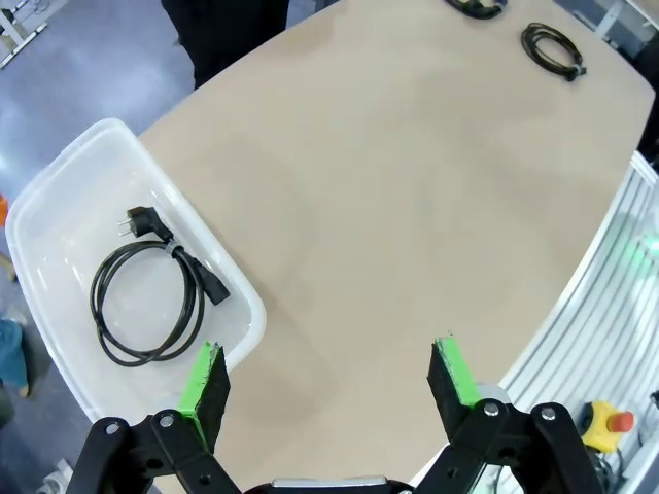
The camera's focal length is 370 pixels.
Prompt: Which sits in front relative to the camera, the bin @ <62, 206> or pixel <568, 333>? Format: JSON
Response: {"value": "bin @ <62, 206>"}

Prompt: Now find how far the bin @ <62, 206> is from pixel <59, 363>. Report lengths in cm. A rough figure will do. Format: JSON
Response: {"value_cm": 23}

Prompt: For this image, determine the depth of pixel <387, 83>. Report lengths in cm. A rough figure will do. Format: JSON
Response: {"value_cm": 53}

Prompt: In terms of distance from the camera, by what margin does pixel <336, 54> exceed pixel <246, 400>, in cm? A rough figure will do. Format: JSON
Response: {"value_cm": 14}

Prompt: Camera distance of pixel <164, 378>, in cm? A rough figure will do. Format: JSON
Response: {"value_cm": 40}

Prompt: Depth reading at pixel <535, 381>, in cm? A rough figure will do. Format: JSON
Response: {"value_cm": 54}

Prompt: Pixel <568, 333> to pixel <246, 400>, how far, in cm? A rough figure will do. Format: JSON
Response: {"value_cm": 55}

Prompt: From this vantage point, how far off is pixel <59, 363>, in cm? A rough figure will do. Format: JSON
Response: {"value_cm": 29}

